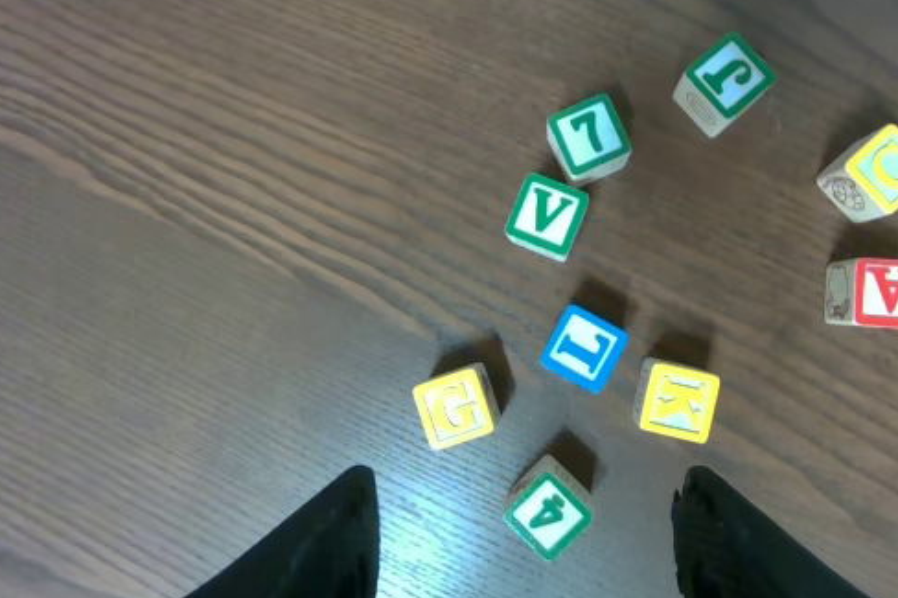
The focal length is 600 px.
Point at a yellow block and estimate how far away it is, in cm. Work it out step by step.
Position in the image: (453, 398)
Edges: (422, 419), (490, 396)
Span in the image = √((490 − 422)² + (419 − 396)²) = 72 px
Physical span ≈ 3.2 cm
Depth = focal length × physical span ÷ span in the image = 600 × 3.2 ÷ 72 = 26.7 cm
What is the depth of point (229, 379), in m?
0.30
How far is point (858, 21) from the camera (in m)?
0.29
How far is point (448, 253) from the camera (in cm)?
29.8
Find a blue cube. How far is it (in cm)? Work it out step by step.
Position in the image: (584, 350)
Edges: (554, 334), (615, 364)
Span in the image = √((615 − 554)² + (364 − 334)²) = 68 px
Physical span ≈ 3.0 cm
Depth = focal length × physical span ÷ span in the image = 600 × 3.0 ÷ 68 = 26.5 cm
